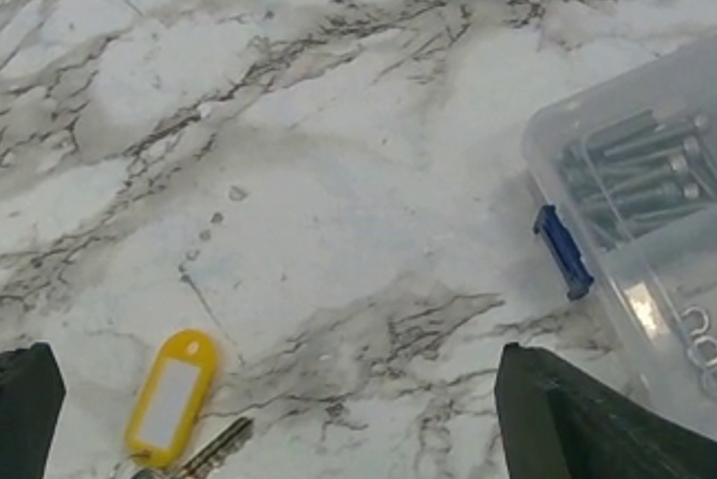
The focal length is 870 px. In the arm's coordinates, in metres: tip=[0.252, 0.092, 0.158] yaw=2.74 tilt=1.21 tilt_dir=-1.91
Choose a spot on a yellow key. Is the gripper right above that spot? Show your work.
Yellow key: at (170, 398)
Going straight down, the gripper lands at: (361, 461)
Offset right in the image ≈ -0.063 m
Offset up in the image ≈ 0.022 m
Image right, in the arm's axes = (cos(yaw), sin(yaw)) = (cos(2.74), sin(2.74)) = (-0.920, 0.391)
Image up, in the arm's axes = (-sin(yaw), cos(yaw)) = (-0.391, -0.920)
Move = offset right × image right + offset up × image up = -0.063 × (-0.920, 0.391) + 0.022 × (-0.391, -0.920) = (0.049, -0.045) m
Target = tip + move = (0.252, 0.092) + (0.049, -0.045) = (0.301, 0.047) m
Distance to move = √(0.049² + (-0.045)²) = 0.067 m
Lined up (within 0.02 m)? 0.067 ≥ 0.02, so no
